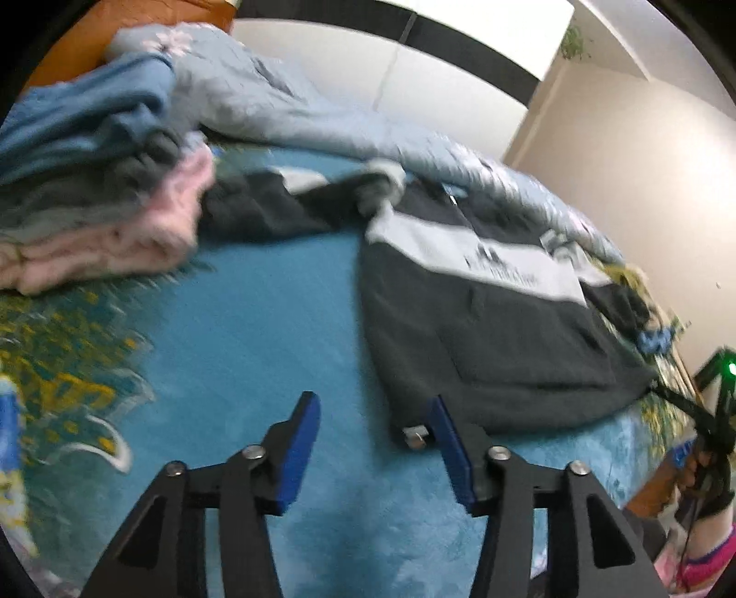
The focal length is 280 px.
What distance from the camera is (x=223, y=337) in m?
0.17

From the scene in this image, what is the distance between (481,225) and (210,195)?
42.5 centimetres

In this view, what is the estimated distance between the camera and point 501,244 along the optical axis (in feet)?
1.38

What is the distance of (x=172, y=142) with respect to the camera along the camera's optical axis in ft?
0.42

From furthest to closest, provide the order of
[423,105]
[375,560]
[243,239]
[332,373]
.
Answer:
[423,105] > [243,239] > [332,373] > [375,560]

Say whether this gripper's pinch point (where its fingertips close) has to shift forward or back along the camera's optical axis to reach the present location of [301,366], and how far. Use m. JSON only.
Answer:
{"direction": "forward", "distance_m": 0.044}

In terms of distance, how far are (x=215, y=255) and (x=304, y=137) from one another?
41.1cm

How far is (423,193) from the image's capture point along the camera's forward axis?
1.525 ft

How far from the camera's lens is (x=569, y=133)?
1945 millimetres

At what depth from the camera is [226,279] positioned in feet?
0.67

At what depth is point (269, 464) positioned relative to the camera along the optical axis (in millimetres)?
71

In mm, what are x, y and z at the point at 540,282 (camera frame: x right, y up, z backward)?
(249, 62, -367)

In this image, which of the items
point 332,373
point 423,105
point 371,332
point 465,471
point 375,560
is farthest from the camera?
point 423,105

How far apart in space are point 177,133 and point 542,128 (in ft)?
12.22

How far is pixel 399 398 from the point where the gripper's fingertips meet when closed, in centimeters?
3.9

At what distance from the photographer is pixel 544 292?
346 mm

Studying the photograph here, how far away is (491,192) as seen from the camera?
2.083 ft

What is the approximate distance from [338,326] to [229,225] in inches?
5.27

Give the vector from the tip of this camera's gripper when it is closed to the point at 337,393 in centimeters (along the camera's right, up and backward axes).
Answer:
(-2.1, -0.8, -3.9)

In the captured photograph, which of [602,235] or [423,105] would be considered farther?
[423,105]

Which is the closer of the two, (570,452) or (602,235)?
(570,452)

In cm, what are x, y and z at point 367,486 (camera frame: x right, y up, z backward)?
(-0.3, -8.7, -13.4)

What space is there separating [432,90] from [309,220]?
1735mm

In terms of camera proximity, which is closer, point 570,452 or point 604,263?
point 570,452

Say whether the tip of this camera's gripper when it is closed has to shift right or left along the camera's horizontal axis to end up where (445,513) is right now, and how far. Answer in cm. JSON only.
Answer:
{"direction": "right", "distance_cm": 4.2}

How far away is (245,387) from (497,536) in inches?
5.82

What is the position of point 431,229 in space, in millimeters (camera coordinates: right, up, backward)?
(80, 130, -369)
